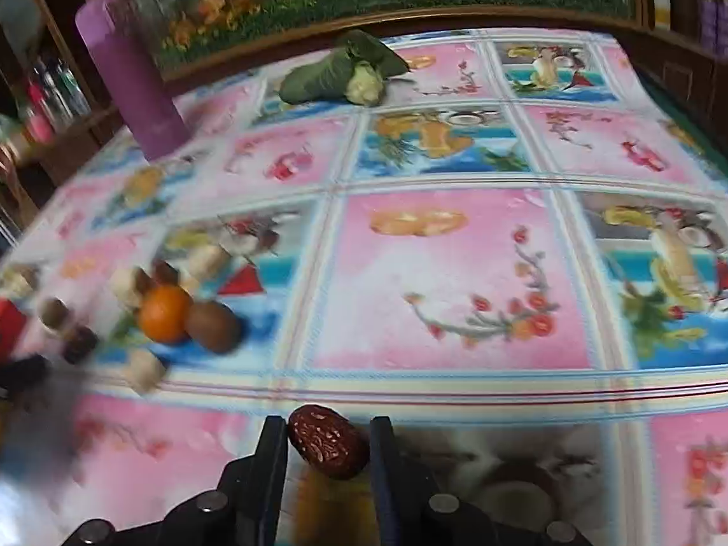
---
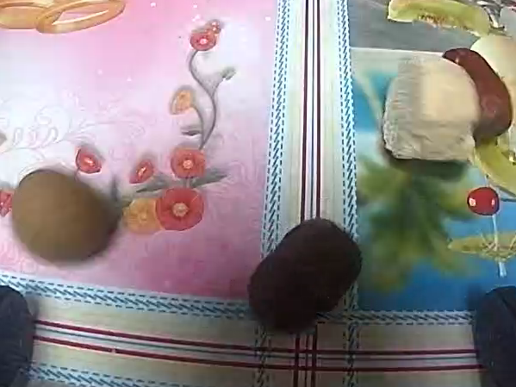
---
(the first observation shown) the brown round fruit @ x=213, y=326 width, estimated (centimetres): 3.0
